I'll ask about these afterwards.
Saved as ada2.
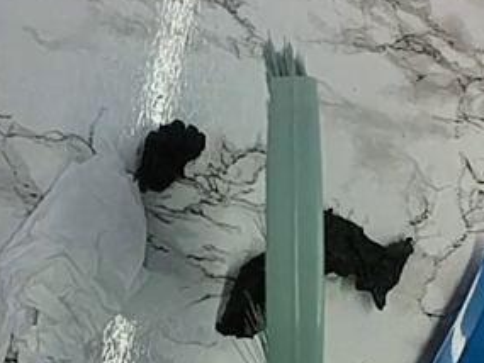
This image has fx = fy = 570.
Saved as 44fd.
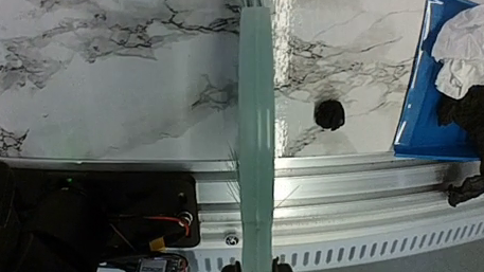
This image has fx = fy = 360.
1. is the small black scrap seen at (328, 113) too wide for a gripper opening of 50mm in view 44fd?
no
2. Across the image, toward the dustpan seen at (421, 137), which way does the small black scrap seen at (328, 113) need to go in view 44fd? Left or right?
right
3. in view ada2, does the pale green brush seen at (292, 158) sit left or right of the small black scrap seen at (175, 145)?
right
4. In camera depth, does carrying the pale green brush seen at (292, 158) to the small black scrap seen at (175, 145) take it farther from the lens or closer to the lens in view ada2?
farther
